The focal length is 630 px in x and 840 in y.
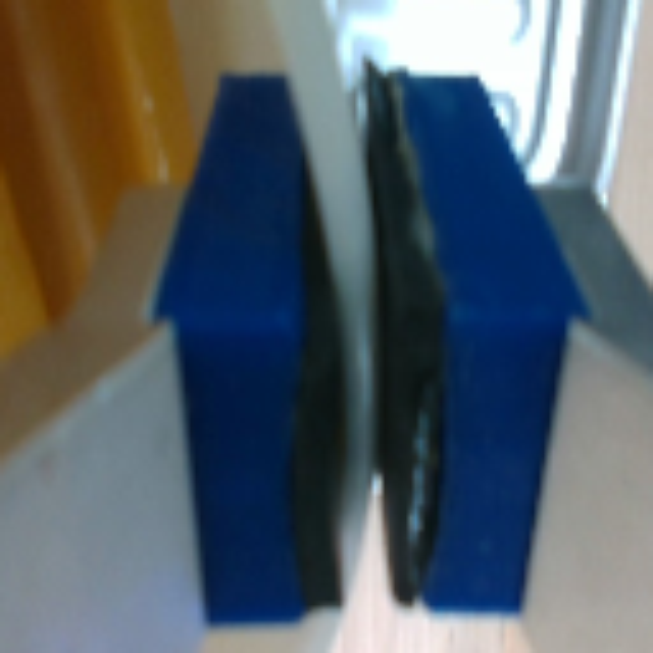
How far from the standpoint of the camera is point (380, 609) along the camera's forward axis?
34.1cm

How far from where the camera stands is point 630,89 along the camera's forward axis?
0.29 meters

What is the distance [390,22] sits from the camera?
26.6 cm

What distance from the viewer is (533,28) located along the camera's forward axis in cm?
27.4

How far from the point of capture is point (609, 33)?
0.28 m

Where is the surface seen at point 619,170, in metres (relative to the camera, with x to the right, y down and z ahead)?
(0.136, -0.054, 0.295)

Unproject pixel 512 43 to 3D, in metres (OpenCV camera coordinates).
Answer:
(0.080, -0.091, 0.274)

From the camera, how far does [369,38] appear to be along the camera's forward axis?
267mm

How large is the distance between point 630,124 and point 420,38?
0.339ft

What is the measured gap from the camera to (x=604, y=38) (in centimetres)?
27.9

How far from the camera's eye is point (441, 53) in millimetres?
272

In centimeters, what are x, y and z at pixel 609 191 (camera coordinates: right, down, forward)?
(13.2, -4.7, 29.7)

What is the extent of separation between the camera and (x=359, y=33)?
265mm
